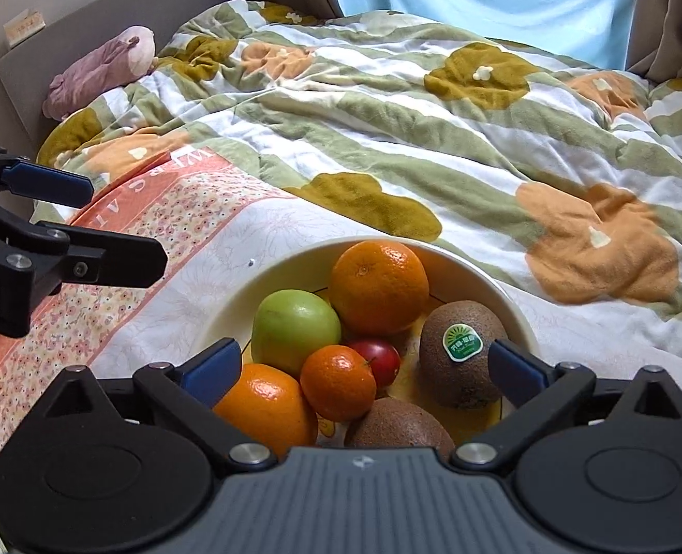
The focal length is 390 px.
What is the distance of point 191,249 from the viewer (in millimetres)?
325

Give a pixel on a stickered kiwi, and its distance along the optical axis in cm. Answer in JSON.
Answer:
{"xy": [460, 352], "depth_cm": 18.3}

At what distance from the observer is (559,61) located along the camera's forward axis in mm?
824

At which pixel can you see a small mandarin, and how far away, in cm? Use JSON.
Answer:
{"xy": [338, 383], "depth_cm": 17.1}

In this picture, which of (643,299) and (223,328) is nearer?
(223,328)

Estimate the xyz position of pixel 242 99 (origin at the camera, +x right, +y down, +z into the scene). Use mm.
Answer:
(-264, -460, 915)

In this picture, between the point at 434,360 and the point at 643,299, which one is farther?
the point at 643,299

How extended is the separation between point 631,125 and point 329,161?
0.64 m

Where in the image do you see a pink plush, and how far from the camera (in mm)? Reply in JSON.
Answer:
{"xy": [103, 67], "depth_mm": 859}

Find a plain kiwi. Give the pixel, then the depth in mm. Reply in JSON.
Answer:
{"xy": [398, 429], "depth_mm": 162}

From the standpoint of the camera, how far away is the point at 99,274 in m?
0.11

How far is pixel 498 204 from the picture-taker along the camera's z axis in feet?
1.70

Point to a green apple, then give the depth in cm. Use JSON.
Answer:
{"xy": [297, 328], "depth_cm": 19.6}

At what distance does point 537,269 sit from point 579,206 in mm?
154

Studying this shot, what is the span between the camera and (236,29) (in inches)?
42.81

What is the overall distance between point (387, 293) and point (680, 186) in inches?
23.85

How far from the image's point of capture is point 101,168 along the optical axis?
747mm

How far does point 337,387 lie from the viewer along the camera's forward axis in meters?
0.17

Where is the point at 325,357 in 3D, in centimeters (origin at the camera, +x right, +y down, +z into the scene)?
(-0.7, 3.7, 17.7)

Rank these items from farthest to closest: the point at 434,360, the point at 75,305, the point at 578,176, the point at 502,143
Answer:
1. the point at 502,143
2. the point at 578,176
3. the point at 75,305
4. the point at 434,360

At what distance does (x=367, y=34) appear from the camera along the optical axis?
3.349ft

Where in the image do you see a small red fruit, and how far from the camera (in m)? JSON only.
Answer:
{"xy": [382, 359], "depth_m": 0.200}

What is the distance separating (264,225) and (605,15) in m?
1.27
